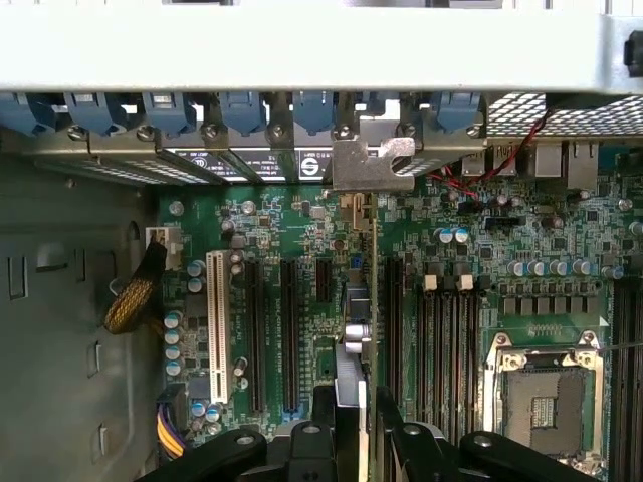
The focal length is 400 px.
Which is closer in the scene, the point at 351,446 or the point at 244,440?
the point at 244,440

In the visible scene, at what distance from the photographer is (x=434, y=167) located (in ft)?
0.54

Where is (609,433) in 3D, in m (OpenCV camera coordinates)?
(0.183, 0.119, 0.248)

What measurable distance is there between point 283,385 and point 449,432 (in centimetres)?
10.6

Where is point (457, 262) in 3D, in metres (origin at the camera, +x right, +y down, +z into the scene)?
(0.081, 0.010, 0.235)

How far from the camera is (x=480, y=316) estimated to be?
24.0cm

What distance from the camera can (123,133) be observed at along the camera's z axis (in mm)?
118

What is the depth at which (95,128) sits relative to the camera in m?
0.11

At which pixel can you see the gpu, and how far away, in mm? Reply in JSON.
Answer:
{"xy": [361, 332], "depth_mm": 135}

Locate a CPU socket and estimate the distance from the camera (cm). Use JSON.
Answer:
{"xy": [549, 398], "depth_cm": 24.3}

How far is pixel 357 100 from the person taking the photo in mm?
119

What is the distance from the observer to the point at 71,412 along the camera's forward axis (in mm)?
155

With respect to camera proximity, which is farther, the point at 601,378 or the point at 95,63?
the point at 601,378

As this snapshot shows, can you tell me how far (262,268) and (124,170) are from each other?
0.10 meters

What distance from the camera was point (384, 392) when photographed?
0.12 m

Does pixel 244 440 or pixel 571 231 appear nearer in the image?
pixel 244 440

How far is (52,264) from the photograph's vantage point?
0.14 m

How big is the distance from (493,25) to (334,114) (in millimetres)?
47

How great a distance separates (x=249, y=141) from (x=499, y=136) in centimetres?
13.7
